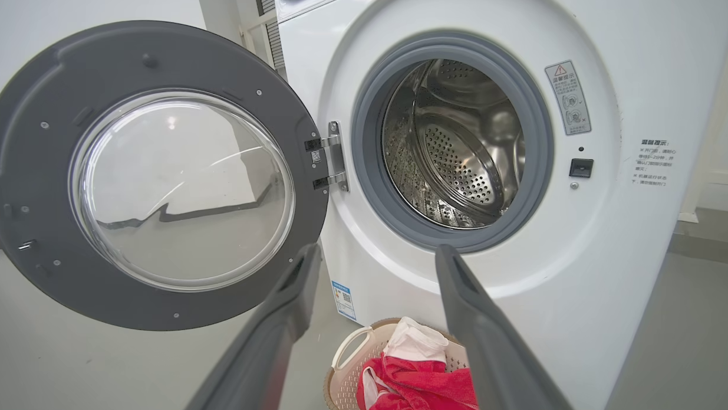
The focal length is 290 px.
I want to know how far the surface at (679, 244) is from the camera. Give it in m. 0.858 meters
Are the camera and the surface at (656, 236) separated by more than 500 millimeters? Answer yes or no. No
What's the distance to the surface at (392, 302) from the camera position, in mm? 619 millimeters
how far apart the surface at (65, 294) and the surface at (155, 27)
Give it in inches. 14.6 inches
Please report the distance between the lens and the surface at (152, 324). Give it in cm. 43.9 centimeters
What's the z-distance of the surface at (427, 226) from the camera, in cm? 55.5 centimeters
